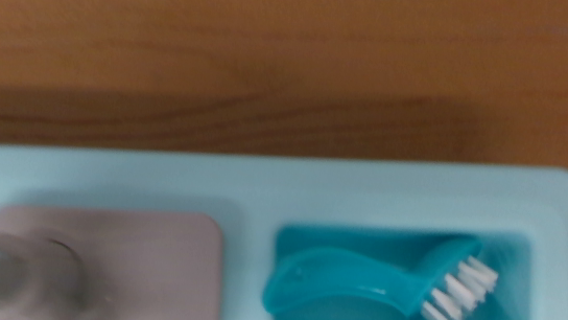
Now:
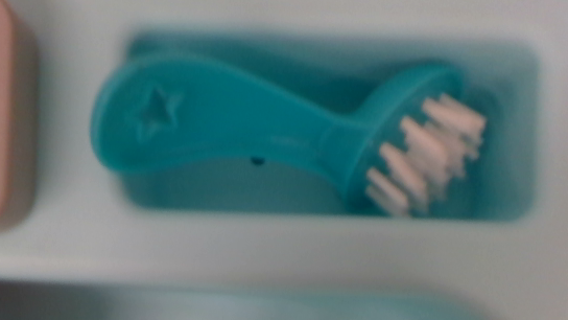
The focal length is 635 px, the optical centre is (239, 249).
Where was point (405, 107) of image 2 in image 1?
[447, 268]
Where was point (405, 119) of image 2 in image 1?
[448, 275]
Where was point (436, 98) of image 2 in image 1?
[466, 261]
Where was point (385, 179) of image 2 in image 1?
[434, 308]
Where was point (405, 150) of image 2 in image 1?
[448, 294]
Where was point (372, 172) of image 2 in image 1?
[425, 303]
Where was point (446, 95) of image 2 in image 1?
[472, 257]
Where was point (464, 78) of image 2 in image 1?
[483, 243]
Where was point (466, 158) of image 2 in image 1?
[485, 293]
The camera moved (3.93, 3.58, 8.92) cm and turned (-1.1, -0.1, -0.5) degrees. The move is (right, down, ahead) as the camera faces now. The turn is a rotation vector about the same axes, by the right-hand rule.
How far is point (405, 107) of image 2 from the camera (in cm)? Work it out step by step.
Same point in image 1: (447, 268)
Lens distortion: small
With the camera's turn undone = (447, 268) rotated by (1.1, 0.1, 0.5) degrees = (448, 258)
Shift in y = 258 - 107 = 151 px
Pixels from centre = 258 - 249 = 9 px
Depth = (focal length · move down - pixels from centre · move ahead) / shift = (635 · 3.58 - 9 · 8.92) / 151 = (2273.3 - 80.28) / 151 = 2193.02 / 151 = 14.5 cm
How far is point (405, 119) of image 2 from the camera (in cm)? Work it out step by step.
Same point in image 1: (448, 275)
Lens distortion: small
With the camera's turn undone = (448, 275) rotated by (1.1, 0.1, 0.5) degrees = (449, 265)
Shift in y = 265 - 119 = 146 px
Pixels from centre = 265 - 249 = 16 px
Depth = (focal length · move down - pixels from centre · move ahead) / shift = (635 · 3.58 - 16 · 8.92) / 146 = (2273.3 - 142.72) / 146 = 2130.58 / 146 = 14.6 cm
